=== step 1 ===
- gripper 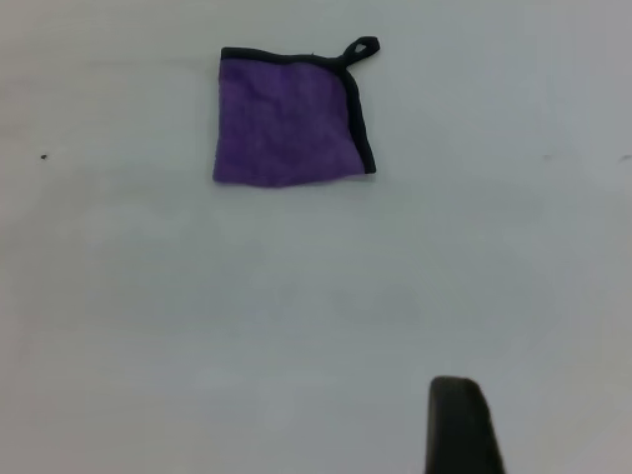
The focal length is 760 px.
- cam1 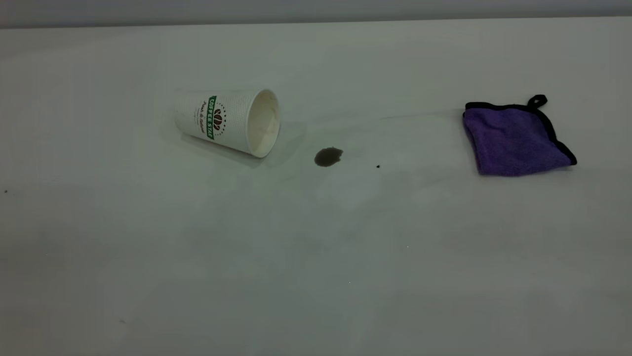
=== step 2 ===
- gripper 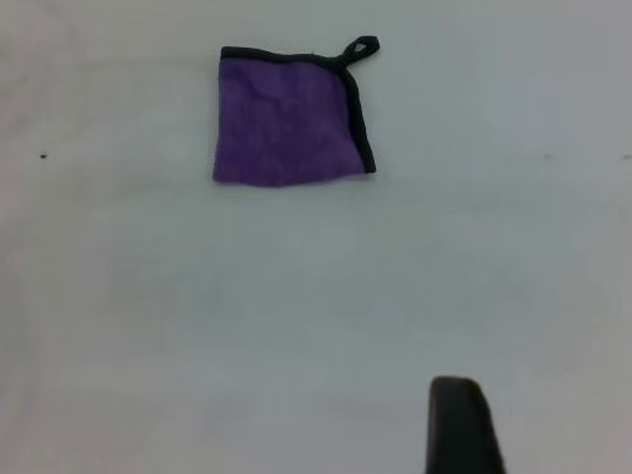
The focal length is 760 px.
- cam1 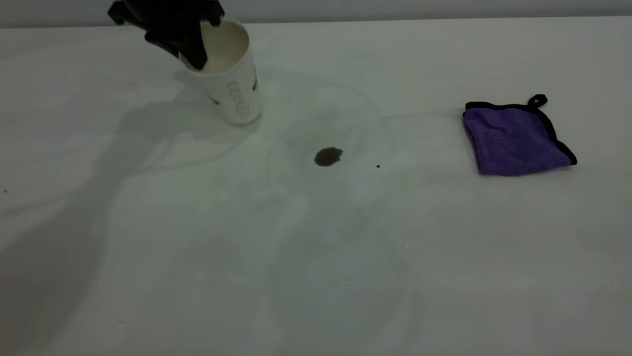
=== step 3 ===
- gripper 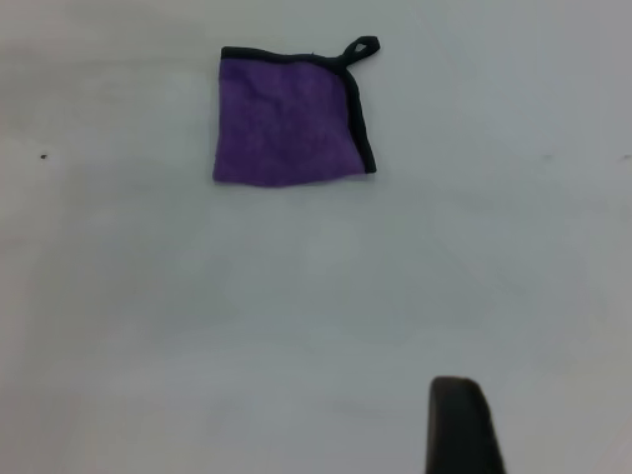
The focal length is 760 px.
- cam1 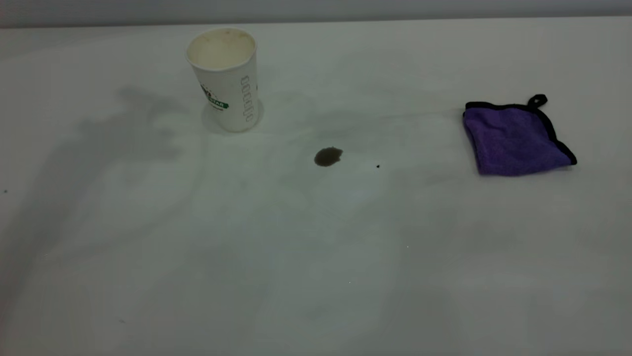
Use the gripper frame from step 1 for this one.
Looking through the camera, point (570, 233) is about 0.535 metres away.
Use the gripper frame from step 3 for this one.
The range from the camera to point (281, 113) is 0.570 metres.
